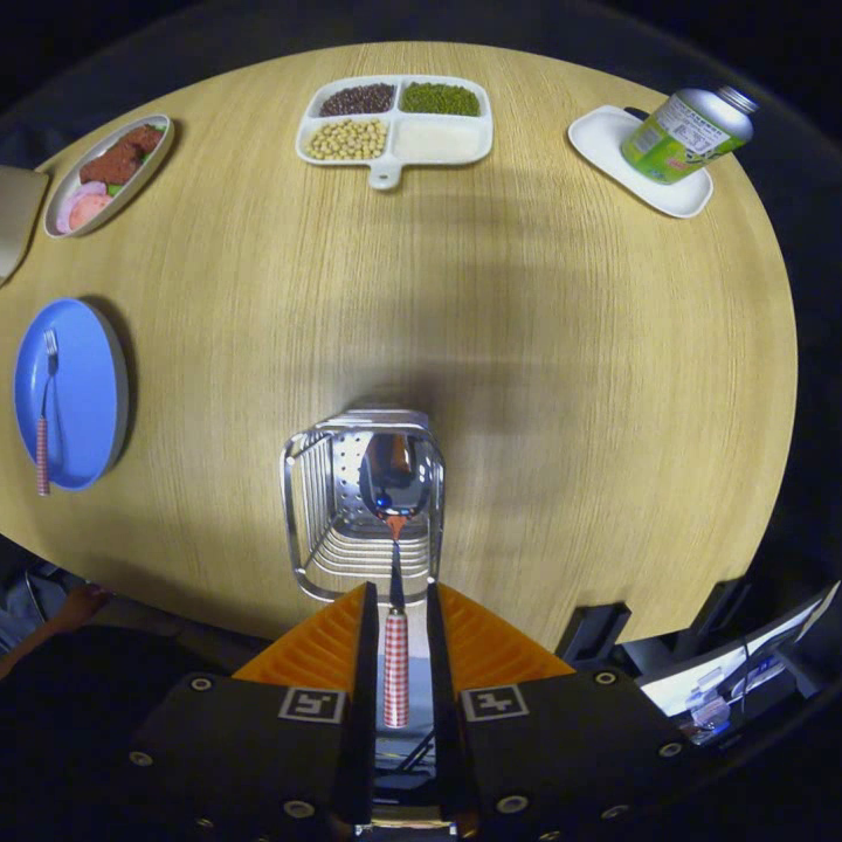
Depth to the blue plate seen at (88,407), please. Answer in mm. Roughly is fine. 279 mm
